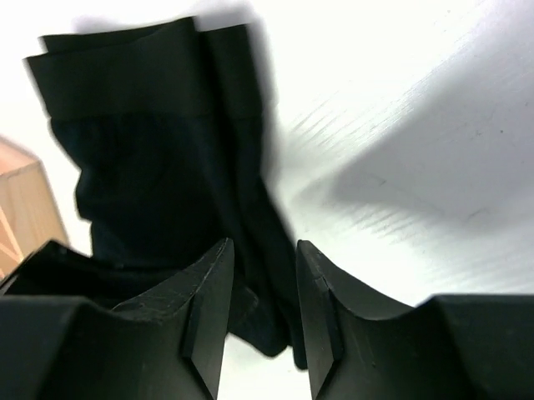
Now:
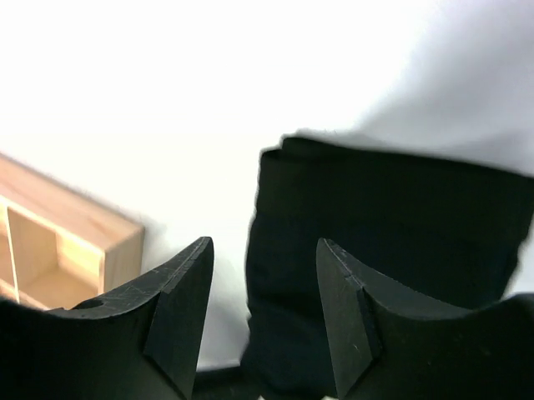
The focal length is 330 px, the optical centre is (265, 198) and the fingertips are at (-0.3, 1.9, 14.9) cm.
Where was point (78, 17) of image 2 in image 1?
out of view
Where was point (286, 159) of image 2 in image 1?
[55, 57]
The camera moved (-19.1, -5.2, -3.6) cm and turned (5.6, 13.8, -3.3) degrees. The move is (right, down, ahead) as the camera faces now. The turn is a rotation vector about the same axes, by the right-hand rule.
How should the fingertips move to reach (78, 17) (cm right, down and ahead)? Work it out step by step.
Same point in image 1: out of view, so can't triangulate
Estimated depth ≈ 25.0 cm
Right of the camera ≈ -14.4 cm
Down from the camera ≈ -14.0 cm
Offset = (right, down, depth) − fingertips = (-14.4, -14.0, 25.0) − (-0.3, 1.9, 14.9) = (-14.1, -15.9, 10.1) cm
If I closed now, would that point be between the fingertips? no
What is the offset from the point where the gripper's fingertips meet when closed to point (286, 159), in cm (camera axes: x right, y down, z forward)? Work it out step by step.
Same point in image 1: (55, 57)
Lens distortion: small
Without the rotation = (55, 57) rotated by (-5.6, -13.8, 3.3) degrees = (-56, 53)
Parallax in x = -56 − 286 = -342 px
Pixels from centre = -56 − 265 = -321 px
Depth = (focal length × move right − pixels from centre × move ahead) ÷ parallax = (330 × (-19.1) − (-321) × (-3.6)) ÷ (-342) = (-6303 − 1155.6) ÷ (-342) = -7458.6 ÷ (-342) = 21.8 cm
Right of the camera = (x − centre x) × depth ÷ focal length = (286 − 265) × 21.8 ÷ 330 = 1.4 cm
Down from the camera = (y − centre y) × depth ÷ focal length = (159 − 198) × 21.8 ÷ 330 = -2.6 cm
Offset = (right, down, depth) − fingertips = (1.4, -2.6, 21.8) − (-0.3, 1.9, 14.9) = (1.7, -4.5, 6.9) cm
If I closed now, would that point be between the fingertips? no
